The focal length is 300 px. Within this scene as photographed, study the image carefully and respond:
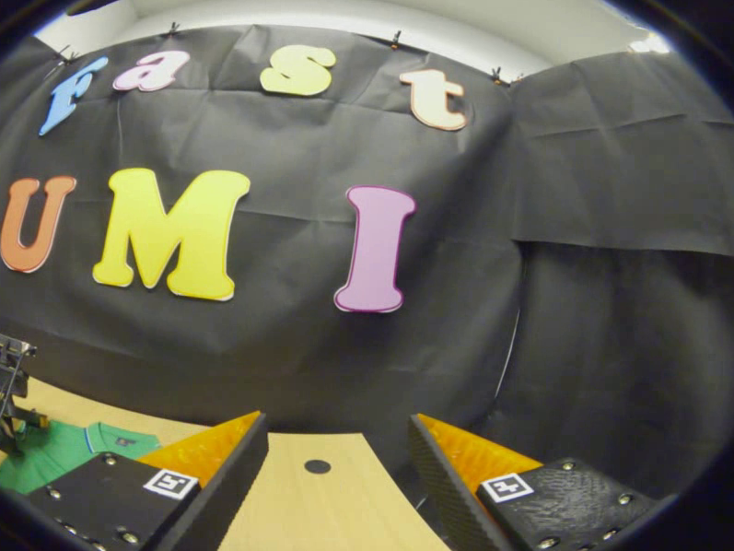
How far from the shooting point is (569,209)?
0.628 m

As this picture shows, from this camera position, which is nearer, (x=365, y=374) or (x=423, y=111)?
(x=365, y=374)

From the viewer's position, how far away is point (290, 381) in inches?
23.47

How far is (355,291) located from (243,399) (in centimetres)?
37.5

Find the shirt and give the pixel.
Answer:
[64,451]

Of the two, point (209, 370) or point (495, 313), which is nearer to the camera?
point (209, 370)

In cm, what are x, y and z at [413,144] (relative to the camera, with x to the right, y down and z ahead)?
(12.8, -39.5, 71.2)

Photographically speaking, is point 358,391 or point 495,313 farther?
point 495,313

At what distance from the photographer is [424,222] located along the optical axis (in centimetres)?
68.4

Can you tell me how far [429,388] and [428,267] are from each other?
0.341 metres

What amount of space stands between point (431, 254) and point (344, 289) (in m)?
0.233

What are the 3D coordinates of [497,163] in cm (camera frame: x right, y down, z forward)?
(40.1, -38.4, 77.7)

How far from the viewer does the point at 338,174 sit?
652 millimetres

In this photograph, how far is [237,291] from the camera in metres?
0.562

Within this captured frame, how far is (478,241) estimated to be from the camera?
0.740 m

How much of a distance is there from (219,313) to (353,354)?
1.006 feet

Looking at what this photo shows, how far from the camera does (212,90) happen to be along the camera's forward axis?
56.4 cm

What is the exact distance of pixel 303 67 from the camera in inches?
25.47
